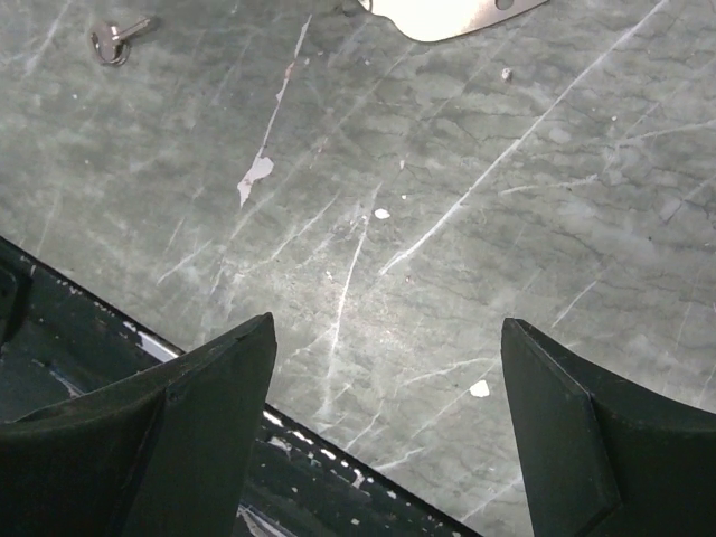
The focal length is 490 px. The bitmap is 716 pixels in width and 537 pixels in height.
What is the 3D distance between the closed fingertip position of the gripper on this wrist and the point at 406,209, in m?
0.12

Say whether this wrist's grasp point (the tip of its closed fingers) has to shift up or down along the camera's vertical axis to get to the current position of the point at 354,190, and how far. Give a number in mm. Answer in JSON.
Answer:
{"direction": "up", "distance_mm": 61}

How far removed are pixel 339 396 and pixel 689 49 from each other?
0.25 metres

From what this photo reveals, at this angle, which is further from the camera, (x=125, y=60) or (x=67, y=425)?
(x=125, y=60)

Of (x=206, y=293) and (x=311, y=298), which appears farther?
(x=206, y=293)

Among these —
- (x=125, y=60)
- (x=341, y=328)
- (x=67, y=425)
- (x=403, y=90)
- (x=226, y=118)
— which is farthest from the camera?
(x=125, y=60)

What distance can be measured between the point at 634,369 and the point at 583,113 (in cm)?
12.5

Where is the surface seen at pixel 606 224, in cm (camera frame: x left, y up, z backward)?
(-11.9, 2.1, -22.0)

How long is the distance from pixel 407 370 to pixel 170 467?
0.615 ft

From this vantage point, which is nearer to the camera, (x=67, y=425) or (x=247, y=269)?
(x=67, y=425)

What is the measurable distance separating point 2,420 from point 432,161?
37.1 centimetres

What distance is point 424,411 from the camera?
0.26 m

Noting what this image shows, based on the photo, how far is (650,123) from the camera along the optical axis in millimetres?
210

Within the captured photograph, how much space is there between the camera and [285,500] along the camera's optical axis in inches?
11.72

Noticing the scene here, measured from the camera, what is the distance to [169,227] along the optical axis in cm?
32.0

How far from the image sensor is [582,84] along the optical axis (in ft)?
0.72

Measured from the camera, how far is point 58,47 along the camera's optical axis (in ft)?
1.14

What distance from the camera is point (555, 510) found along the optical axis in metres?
0.09

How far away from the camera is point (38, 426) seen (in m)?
0.07

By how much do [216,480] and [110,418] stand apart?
1.55 inches

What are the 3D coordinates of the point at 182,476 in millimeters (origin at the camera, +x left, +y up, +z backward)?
(32, -38, -92)

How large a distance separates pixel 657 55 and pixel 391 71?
0.423ft

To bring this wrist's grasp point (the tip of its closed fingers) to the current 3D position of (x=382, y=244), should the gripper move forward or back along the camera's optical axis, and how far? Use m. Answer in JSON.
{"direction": "forward", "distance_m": 0.116}

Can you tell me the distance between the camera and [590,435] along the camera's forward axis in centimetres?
7.4

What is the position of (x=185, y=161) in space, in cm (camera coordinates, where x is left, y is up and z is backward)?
(10.6, 6.6, -31.2)

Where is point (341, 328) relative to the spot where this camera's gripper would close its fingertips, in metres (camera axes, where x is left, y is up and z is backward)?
(0.018, -0.016, -0.129)

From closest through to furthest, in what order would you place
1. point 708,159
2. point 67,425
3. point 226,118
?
point 67,425 < point 708,159 < point 226,118
